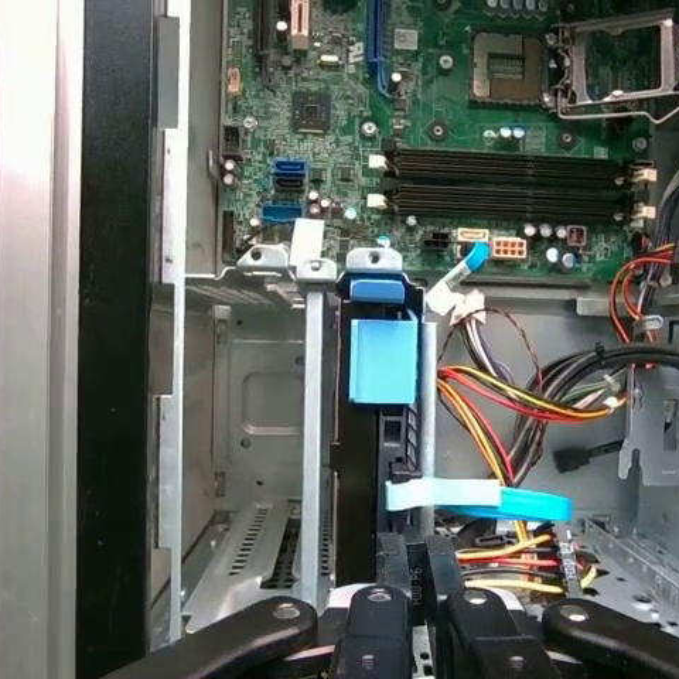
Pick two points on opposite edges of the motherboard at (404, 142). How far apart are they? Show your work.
True size: about 24.1 cm
Opposite edges: (221, 142), (648, 142)
Apparent size = 648 - 221 = 427 px
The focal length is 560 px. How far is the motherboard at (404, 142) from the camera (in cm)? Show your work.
Depth = focal length * true size / apparent size = 560 * 24.1 / 427 = 31.6 cm
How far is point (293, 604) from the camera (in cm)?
10.4
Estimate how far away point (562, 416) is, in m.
0.265
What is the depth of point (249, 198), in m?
0.306
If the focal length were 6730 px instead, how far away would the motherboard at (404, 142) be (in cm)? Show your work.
Depth = focal length * true size / apparent size = 6730 * 24.1 / 427 = 379.8 cm
